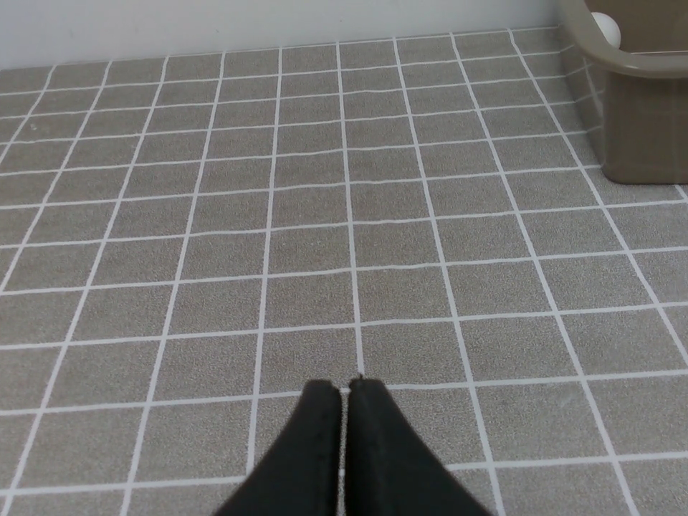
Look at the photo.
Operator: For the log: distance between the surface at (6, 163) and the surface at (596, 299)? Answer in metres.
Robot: 0.377 metres
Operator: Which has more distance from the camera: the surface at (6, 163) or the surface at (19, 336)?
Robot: the surface at (6, 163)
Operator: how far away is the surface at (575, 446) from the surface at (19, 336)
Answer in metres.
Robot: 0.260 metres
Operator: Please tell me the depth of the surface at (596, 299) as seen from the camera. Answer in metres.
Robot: 0.318 metres
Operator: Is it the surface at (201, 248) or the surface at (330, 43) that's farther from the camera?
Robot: the surface at (330, 43)
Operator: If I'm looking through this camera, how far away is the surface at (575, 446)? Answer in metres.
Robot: 0.259 metres
